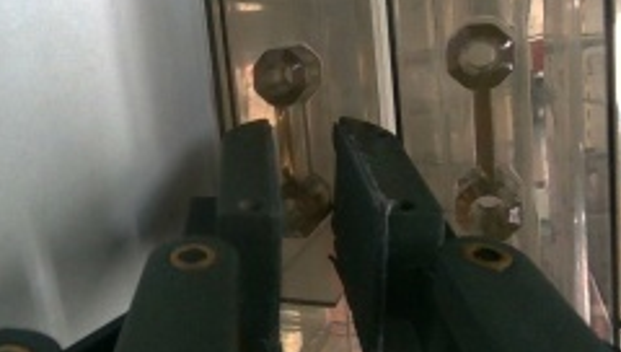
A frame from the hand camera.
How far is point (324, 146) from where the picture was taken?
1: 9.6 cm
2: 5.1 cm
1

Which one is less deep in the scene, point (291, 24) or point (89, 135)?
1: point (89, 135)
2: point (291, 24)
1

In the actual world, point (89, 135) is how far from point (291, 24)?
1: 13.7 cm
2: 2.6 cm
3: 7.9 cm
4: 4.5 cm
4

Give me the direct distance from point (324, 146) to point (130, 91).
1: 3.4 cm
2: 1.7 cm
1

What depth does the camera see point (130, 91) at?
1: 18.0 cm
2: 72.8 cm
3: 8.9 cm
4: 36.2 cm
3

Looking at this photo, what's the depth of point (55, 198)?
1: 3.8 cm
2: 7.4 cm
2

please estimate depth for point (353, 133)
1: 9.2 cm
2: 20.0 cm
1

